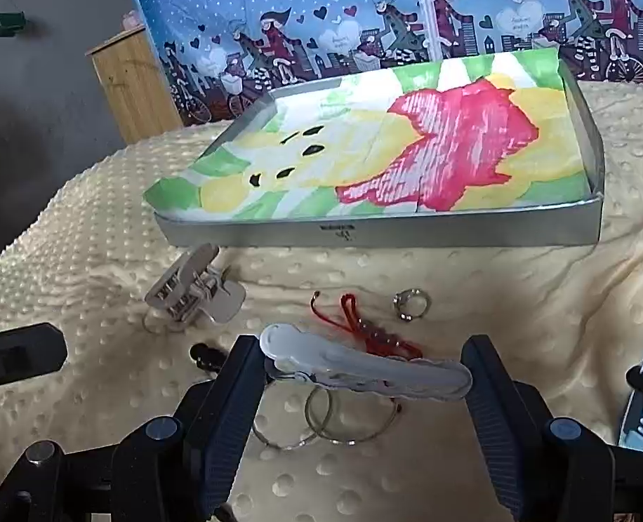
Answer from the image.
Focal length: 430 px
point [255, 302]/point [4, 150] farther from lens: Point [4, 150]
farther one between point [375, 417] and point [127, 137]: Point [127, 137]
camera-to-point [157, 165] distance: 521 mm
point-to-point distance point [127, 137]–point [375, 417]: 1672 mm
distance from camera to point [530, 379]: 187 mm
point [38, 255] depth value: 468 mm
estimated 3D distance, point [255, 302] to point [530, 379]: 174 mm
